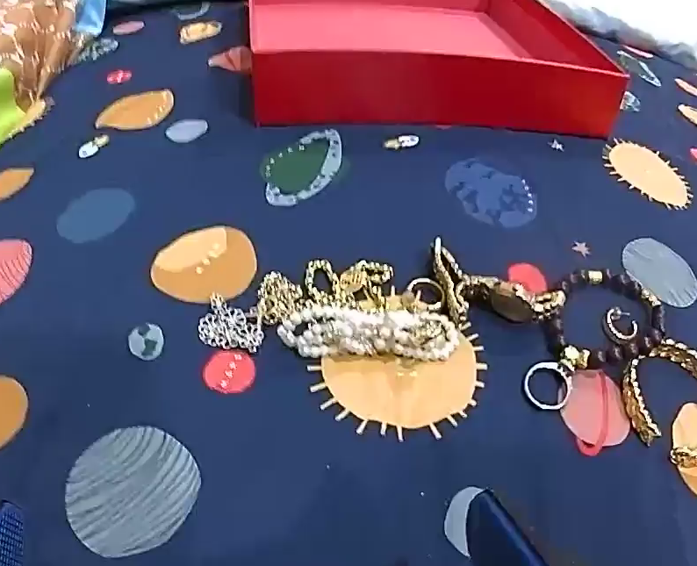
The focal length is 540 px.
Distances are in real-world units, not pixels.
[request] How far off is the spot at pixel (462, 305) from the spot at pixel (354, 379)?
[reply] Approximately 5.7 cm.
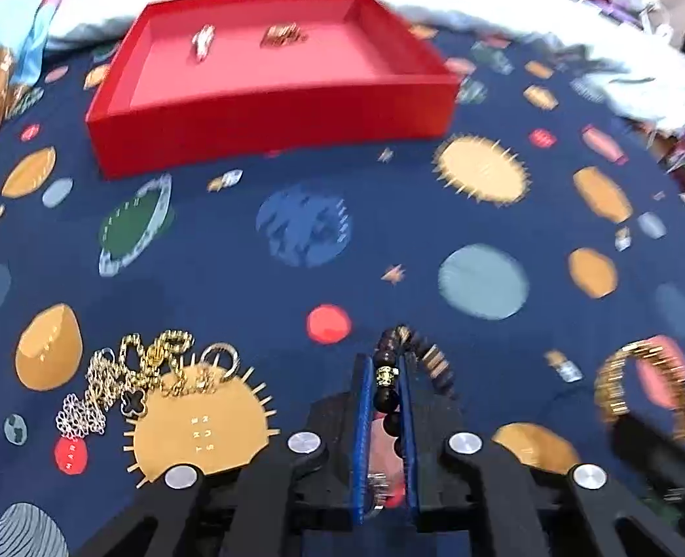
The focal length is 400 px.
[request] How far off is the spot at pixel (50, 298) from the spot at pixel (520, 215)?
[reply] Approximately 28.5 cm.
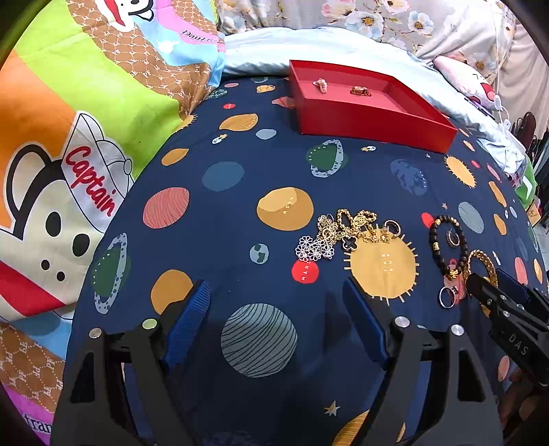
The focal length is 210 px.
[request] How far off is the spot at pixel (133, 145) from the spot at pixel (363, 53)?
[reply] Approximately 84.8 cm.
